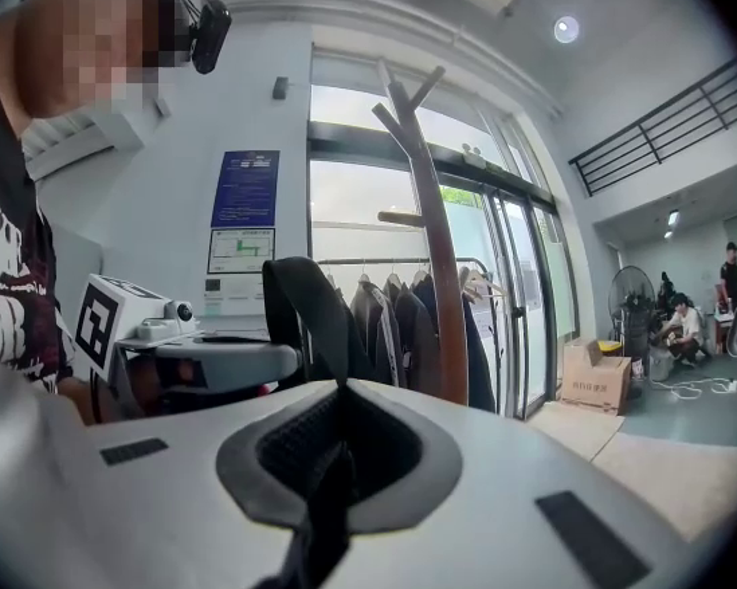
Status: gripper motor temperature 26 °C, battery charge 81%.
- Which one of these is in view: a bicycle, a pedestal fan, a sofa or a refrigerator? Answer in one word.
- Fan
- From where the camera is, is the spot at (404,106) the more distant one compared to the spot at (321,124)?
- no
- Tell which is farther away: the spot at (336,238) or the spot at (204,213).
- the spot at (336,238)
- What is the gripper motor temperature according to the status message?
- 26 °C
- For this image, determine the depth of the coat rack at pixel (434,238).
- 25.2 centimetres
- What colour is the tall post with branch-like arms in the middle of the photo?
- The tall post is brown.
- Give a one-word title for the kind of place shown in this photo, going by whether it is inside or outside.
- Indoors
